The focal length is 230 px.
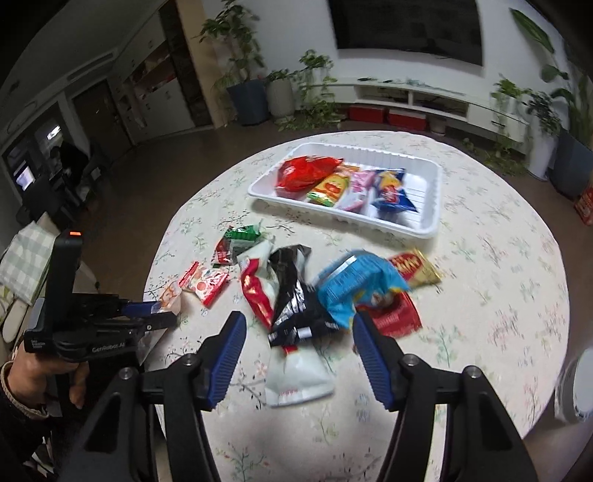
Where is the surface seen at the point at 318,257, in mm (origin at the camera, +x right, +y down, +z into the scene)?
(26, 19, 267)

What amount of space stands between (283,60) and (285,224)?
235.0 centimetres

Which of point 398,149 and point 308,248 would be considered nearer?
point 308,248

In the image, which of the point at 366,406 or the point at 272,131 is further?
the point at 272,131

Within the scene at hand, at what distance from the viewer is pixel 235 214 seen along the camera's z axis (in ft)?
1.18

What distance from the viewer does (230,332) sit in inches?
3.72

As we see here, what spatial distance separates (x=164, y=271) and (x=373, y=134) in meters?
0.54

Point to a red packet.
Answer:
[396,317]

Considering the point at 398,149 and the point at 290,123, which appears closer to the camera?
the point at 398,149

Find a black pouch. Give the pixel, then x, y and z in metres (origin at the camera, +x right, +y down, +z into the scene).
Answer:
(293, 292), at (-0.003, 0.042, 0.181)

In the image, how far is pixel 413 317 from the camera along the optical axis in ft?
0.60

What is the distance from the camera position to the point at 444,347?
0.536 ft

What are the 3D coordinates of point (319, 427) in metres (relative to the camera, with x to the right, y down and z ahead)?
(0.019, 0.148, 0.138)

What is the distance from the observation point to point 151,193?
184.6 cm

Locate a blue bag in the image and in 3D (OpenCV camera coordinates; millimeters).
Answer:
(352, 286), at (45, 35, 174)

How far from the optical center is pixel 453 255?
0.758ft

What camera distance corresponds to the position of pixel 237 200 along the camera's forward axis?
1.263 feet

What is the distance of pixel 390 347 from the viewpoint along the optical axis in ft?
0.26

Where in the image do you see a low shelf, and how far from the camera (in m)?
[428, 95], 1.433 m

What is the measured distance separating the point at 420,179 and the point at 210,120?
10.568 ft

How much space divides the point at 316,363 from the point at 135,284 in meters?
1.37
